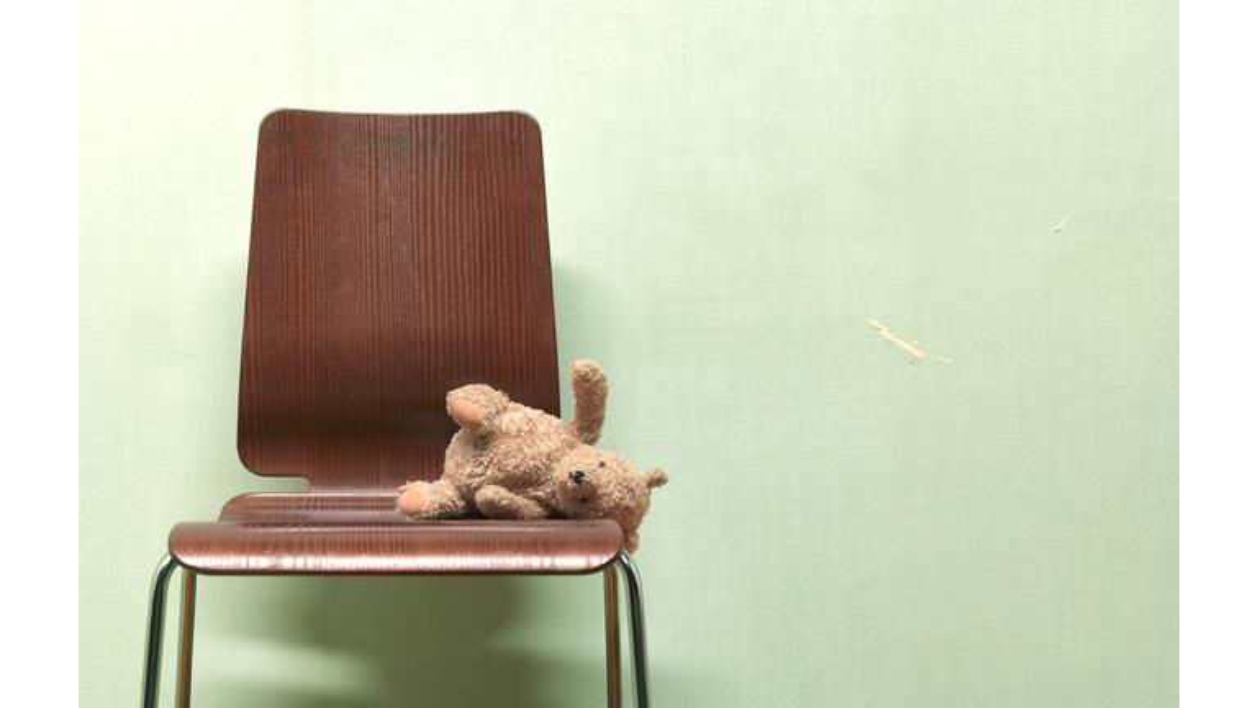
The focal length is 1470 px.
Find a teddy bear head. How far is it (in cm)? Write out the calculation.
Pixel: (605, 489)
Edge pixels: (557, 467), (647, 508)
Apparent size = √((647 - 557)² + (508 - 467)²) = 99 px
Actual size ≈ 9.3 cm
Distance from the camera = focal length × actual size / apparent size = 1470 × 9.3 / 99 = 138.1 cm
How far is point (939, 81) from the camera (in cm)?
177.6
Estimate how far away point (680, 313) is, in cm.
174.5
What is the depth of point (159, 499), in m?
1.712
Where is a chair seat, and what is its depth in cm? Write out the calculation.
Pixel: (395, 548)
Edge pixels: (172, 548), (618, 544)
Apparent size = √((618 - 172)² + (548 - 544)²) = 446 px
Actual size ≈ 37.0 cm
Distance from the camera = focal length × actual size / apparent size = 1470 × 37.0 / 446 = 122.0 cm
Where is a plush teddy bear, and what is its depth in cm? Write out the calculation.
Pixel: (533, 461)
Edge pixels: (402, 487), (667, 477)
Apparent size = √((667 - 402)² + (487 - 477)²) = 265 px
Actual size ≈ 25.8 cm
Distance from the camera = focal length × actual size / apparent size = 1470 × 25.8 / 265 = 143.1 cm
